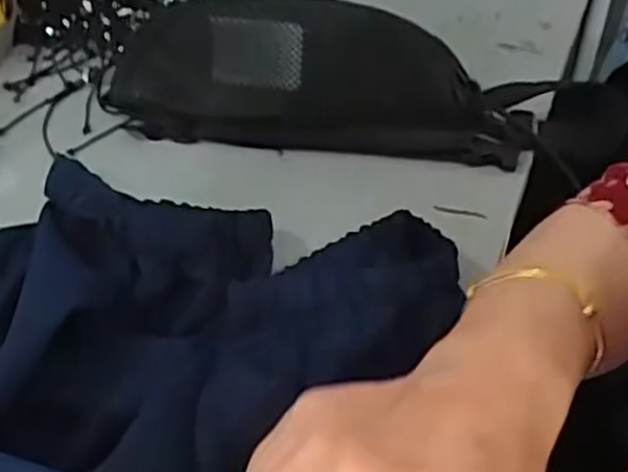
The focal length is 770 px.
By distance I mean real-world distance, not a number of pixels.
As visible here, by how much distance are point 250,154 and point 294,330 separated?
22.8 cm

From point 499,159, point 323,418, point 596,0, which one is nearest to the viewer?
point 323,418

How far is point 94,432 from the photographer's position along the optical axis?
378 mm

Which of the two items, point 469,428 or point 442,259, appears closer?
point 469,428

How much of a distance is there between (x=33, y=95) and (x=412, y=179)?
33.4cm

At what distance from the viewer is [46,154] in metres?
0.57

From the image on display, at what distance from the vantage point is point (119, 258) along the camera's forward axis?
1.341 feet

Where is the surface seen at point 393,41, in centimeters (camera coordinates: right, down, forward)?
(6.2, -15.1, 59.3)

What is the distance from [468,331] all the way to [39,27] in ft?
1.95

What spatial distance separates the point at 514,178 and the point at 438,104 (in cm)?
8.9

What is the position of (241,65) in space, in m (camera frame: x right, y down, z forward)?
(-0.054, -0.127, 0.568)

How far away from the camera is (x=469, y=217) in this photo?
1.702 ft

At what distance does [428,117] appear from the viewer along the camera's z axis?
1.921 ft

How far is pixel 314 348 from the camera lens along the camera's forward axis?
1.236 feet

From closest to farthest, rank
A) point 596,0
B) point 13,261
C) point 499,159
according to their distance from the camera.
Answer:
point 13,261
point 499,159
point 596,0

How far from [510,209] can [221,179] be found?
210mm

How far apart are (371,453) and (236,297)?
19.0cm

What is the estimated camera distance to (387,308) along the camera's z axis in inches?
15.87

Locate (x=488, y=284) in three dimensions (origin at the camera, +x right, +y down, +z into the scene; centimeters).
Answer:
(7.2, 2.0, 31.8)

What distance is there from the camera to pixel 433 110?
0.59 metres

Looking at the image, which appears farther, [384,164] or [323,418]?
[384,164]

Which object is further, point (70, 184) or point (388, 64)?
point (388, 64)

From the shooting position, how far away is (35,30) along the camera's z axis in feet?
2.39
